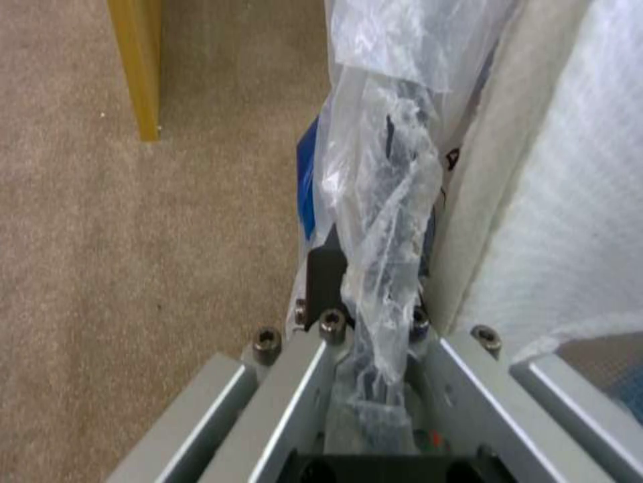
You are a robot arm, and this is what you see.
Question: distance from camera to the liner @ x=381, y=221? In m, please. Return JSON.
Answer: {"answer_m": 0.095}

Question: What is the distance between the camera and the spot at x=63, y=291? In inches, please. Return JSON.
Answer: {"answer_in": 15.4}

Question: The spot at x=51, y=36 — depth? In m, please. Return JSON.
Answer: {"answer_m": 0.564}

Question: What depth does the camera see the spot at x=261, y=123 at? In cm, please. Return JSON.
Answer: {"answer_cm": 57.4}

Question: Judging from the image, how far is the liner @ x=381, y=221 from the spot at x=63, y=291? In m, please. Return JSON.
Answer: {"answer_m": 0.445}

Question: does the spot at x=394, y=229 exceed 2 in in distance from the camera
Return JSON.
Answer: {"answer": true}

